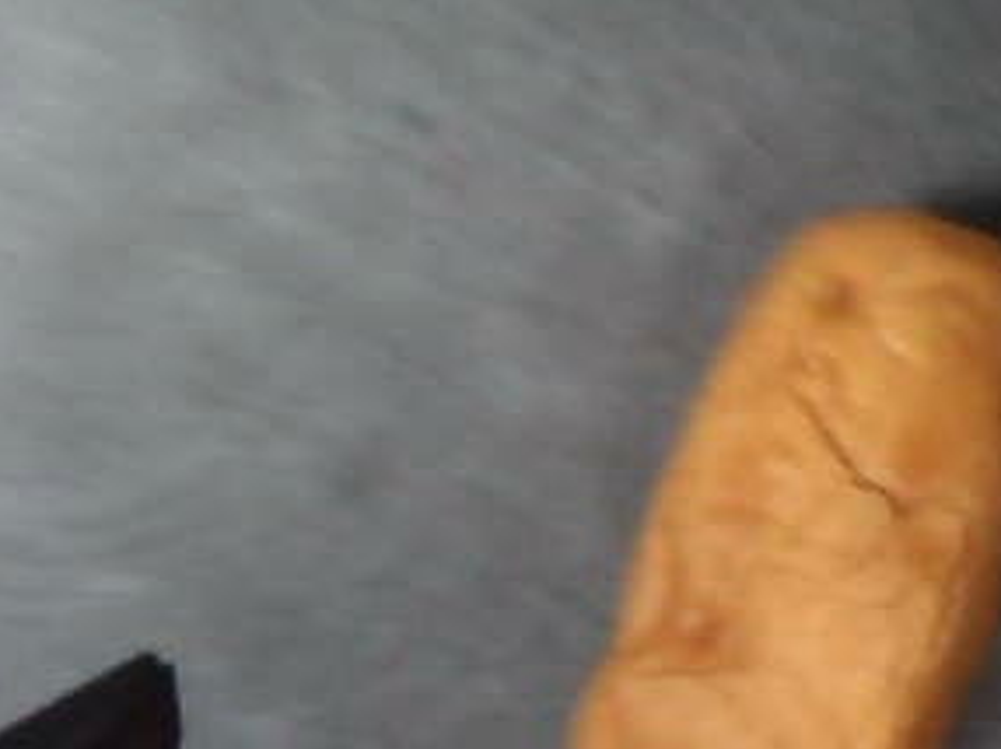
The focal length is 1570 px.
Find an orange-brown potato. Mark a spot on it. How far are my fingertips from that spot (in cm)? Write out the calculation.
Where the fingertips would meet: at (730, 702), depth: about 12.3 cm
Orange-brown potato: at (880, 418), depth: about 19.9 cm
Forward = object depth - fingertip depth = 19.9 - 12.3 = 7.6 cm
Right of the fingertips: about 2.0 cm
Down from the fingertips: about -1.8 cm
Distance = sqrt(forward^2 + right^2 + down^2) = sqrt(7.6^2 + 2.0^2 + (-1.8)^2) = 8.1 cm
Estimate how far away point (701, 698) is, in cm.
20.1
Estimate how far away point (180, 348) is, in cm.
29.0
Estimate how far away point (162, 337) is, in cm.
29.1
